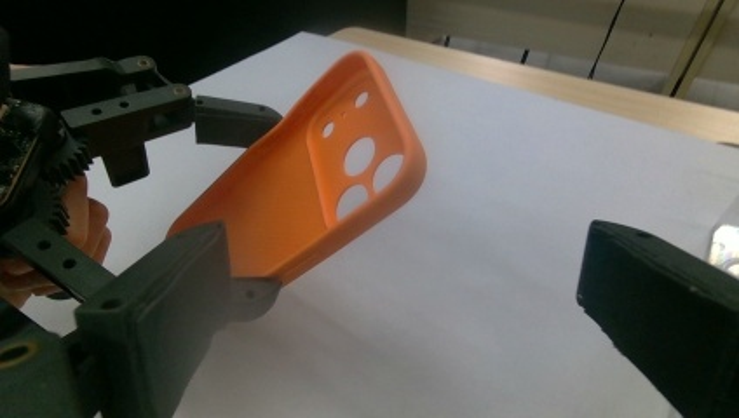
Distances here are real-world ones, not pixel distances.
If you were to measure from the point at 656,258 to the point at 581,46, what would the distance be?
59.59 inches

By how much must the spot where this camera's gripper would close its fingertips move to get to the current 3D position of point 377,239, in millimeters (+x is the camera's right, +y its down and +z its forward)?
(-3, 16, 163)

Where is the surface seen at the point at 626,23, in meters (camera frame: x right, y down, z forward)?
(0.817, -0.587, 1.191)

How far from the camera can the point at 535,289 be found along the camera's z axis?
23.4cm

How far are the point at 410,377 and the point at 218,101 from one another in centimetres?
17.0

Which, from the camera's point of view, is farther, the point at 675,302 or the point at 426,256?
the point at 426,256

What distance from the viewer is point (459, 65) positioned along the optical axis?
506 millimetres

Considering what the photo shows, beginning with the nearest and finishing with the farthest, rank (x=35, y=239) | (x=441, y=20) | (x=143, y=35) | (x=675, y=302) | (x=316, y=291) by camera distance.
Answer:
(x=675, y=302) → (x=35, y=239) → (x=316, y=291) → (x=143, y=35) → (x=441, y=20)

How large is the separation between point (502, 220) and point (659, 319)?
20.8cm

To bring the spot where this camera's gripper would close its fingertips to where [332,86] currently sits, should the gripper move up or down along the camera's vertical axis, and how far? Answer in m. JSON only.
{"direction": "up", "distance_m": 0.060}

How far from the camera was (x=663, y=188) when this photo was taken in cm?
28.1

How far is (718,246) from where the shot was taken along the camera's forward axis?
9.39 inches

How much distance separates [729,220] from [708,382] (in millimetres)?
251

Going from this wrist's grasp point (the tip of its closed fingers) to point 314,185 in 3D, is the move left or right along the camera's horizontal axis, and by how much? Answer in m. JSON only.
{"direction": "left", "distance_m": 0.031}

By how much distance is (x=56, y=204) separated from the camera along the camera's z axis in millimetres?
137

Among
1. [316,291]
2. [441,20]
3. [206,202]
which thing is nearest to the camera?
[206,202]

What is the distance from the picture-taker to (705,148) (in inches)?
12.10

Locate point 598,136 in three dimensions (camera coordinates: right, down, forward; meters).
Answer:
(0.203, -0.063, 0.332)

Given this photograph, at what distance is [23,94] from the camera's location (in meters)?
0.146

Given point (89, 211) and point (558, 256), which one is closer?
point (89, 211)

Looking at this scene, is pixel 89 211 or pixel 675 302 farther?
pixel 89 211

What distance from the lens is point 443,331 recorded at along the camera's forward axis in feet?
0.722

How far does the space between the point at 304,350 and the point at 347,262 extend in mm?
67

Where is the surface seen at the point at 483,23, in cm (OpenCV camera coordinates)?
(44.8, -72.2, 147.0)

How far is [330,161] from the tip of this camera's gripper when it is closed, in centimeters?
5.7

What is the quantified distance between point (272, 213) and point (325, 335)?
0.095 m

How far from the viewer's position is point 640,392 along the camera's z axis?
0.187m
